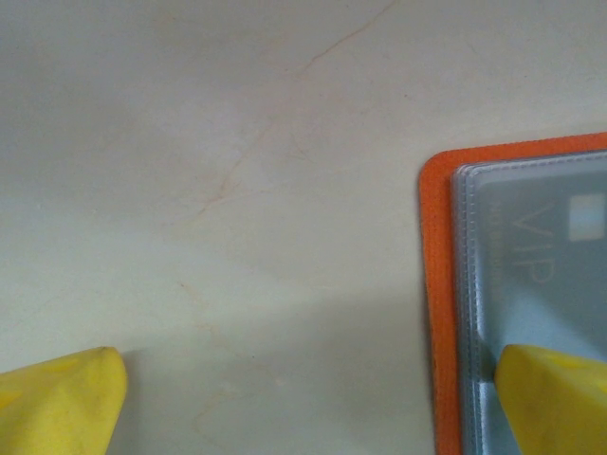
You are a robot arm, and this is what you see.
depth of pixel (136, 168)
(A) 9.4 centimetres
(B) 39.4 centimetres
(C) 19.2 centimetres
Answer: A
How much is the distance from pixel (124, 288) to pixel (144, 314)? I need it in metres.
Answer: 0.009 metres
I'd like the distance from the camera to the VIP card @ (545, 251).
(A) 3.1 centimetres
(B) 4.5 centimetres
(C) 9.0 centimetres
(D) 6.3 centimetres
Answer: C
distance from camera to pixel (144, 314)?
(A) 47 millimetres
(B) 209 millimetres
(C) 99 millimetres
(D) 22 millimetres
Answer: C
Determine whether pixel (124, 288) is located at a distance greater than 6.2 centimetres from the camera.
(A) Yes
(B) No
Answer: A
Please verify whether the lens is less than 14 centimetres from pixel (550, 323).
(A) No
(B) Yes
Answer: B
